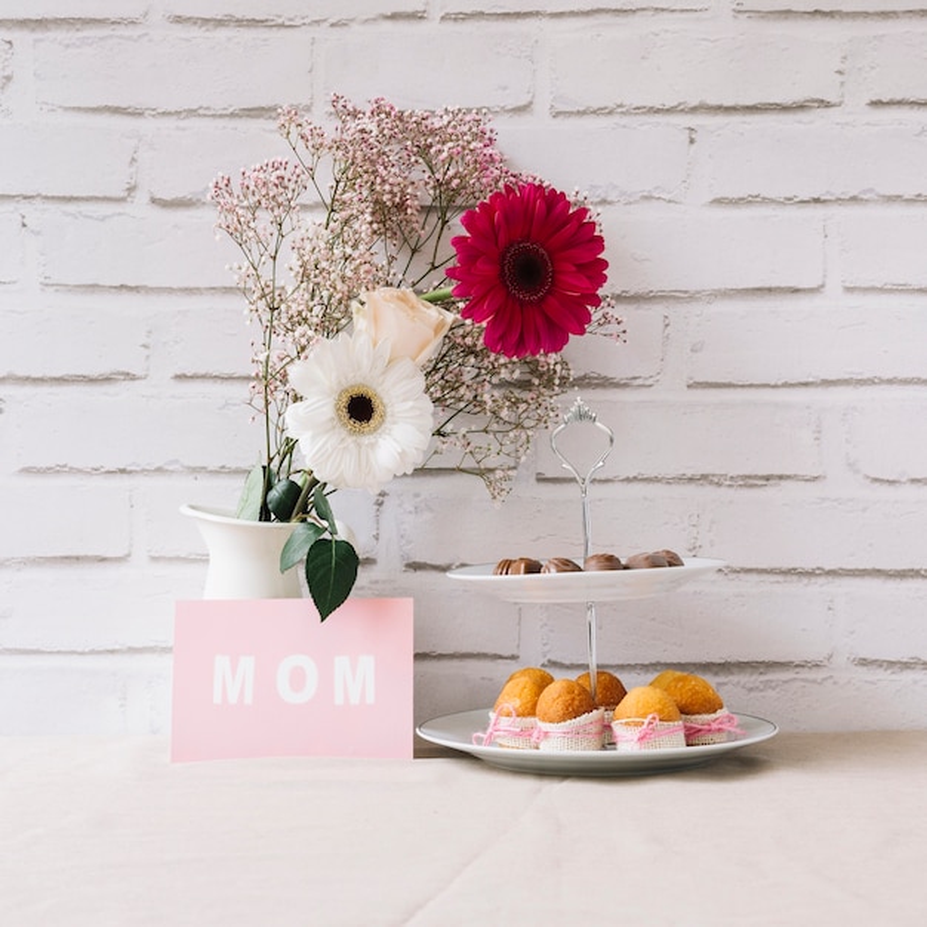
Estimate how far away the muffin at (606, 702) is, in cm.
99.3
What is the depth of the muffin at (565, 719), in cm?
91.5
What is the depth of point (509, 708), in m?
0.944
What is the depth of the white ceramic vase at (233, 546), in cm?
102.5
